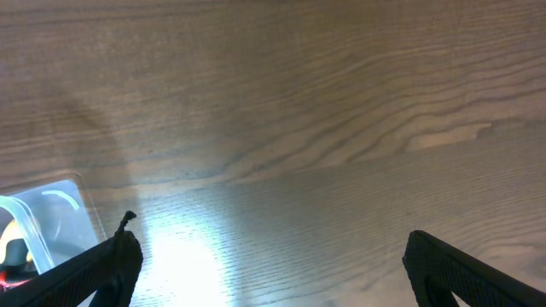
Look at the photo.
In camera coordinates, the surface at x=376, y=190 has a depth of thirty-five centimetres.
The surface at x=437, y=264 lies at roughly eight centimetres from the camera.
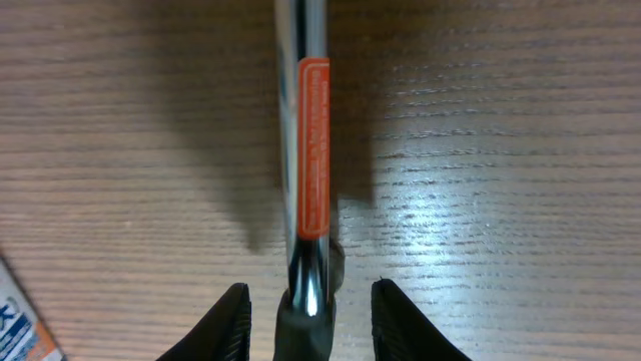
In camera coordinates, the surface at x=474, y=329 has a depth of thirteen centimetres.
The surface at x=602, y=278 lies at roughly eleven centimetres from the camera.
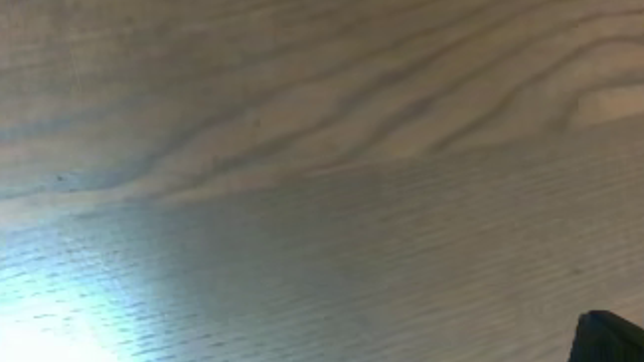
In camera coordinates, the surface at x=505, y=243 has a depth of thirty-seven centimetres.
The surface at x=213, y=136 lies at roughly thirty-two centimetres from the camera.
